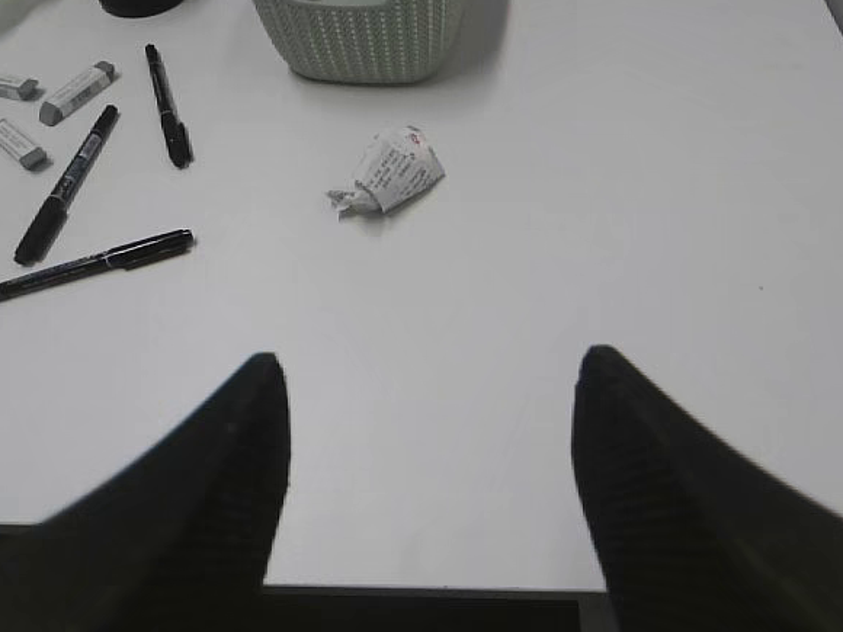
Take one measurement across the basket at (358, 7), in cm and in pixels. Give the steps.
True size ≈ 13.6 cm
Opposite edges: (257, 9), (461, 9)
Size in the image = 461 - 257 = 204 px
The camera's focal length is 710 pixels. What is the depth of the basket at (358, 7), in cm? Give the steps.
Distance from the camera = focal length × true size / size in the image = 710 × 13.6 / 204 = 47.3 cm
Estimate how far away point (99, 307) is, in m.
0.410
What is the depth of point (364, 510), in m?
0.330
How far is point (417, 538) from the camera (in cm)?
32.2
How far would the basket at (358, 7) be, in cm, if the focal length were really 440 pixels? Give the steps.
Distance from the camera = focal length × true size / size in the image = 440 × 13.6 / 204 = 29.3 cm
